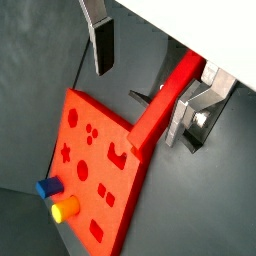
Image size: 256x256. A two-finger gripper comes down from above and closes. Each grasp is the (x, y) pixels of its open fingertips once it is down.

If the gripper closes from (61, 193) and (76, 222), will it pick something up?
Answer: Yes

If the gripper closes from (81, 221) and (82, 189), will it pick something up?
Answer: No

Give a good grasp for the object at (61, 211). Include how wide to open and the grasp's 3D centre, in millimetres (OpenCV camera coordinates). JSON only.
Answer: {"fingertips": [[67, 220], [68, 193]], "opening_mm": 47, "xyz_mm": [-128, 132, 351]}

